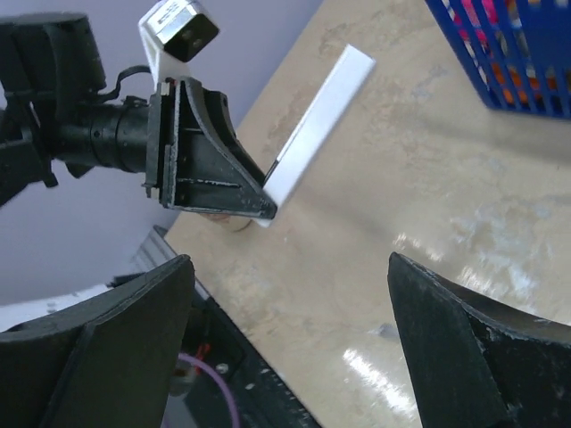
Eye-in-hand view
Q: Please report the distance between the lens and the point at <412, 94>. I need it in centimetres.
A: Roughly 48.9 centimetres from the viewpoint.
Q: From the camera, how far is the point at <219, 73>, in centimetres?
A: About 68.3 centimetres.
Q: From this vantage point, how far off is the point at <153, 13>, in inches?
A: The depth is 10.0 inches.
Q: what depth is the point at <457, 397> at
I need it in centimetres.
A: Looks like 8.5 centimetres.
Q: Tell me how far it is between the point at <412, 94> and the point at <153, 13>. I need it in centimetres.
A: I get 36.0 centimetres.
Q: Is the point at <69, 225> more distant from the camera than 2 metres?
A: Nope
